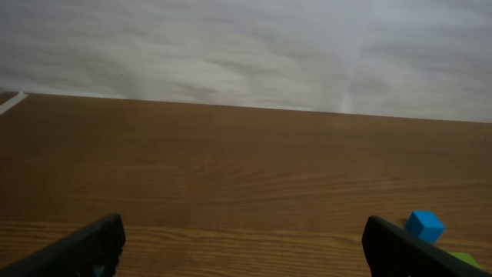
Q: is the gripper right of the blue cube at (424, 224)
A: No.
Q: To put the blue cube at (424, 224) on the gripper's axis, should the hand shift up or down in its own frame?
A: down
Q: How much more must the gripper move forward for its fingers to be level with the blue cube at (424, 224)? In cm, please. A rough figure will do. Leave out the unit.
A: 17
